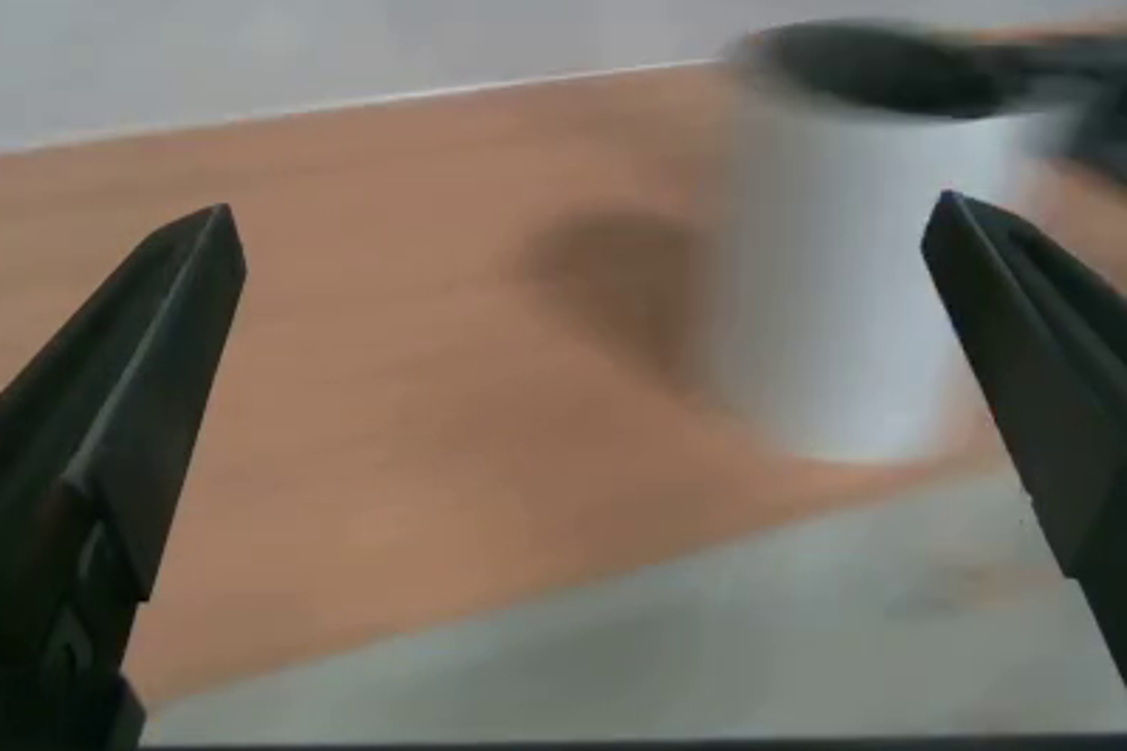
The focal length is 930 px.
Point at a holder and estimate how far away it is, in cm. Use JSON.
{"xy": [845, 235], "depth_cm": 42.5}
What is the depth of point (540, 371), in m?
0.556
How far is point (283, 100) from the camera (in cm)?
88.9
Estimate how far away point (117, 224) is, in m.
0.699
